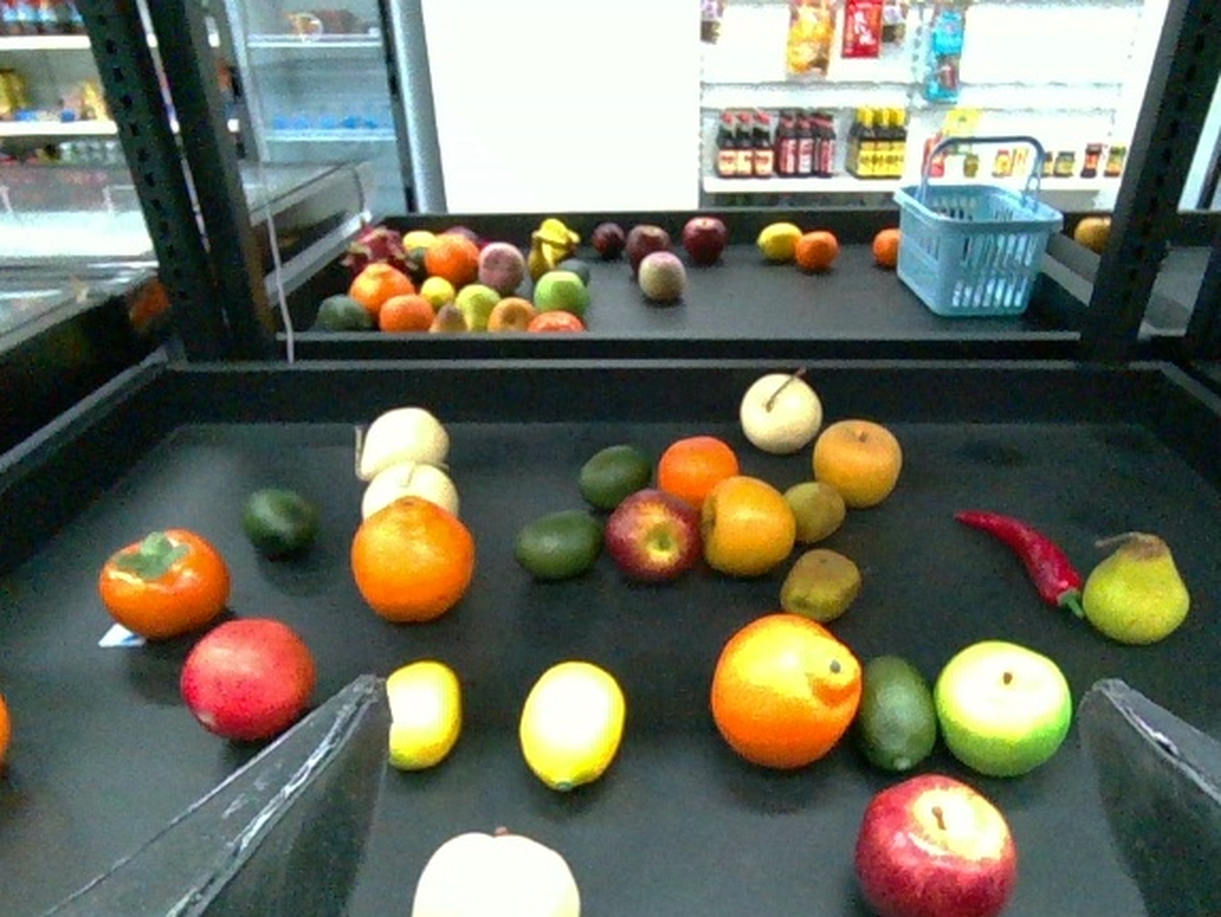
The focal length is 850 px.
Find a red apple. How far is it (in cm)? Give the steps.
Position in the image: (937, 862)
Opposite edges: (878, 914), (989, 803)
Size in pixels = sqrt((989 - 878)^2 + (914 - 803)^2) = 157 px
True size ≈ 8.5 cm
Depth = focal length * true size / size in pixels = 850 * 8.5 / 157 = 46.0 cm
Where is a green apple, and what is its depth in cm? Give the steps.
Position in the image: (1002, 696)
Opposite edges: (1002, 641), (1002, 775)
Size in pixels = 775 - 641 = 134 px
True size ≈ 9.0 cm
Depth = focal length * true size / size in pixels = 850 * 9.0 / 134 = 57.1 cm
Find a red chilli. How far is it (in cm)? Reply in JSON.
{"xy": [1058, 584], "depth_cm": 71.5}
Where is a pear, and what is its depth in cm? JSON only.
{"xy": [1134, 596], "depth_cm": 65.3}
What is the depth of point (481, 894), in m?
0.419
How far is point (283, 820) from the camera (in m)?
0.077
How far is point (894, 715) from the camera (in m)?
0.556
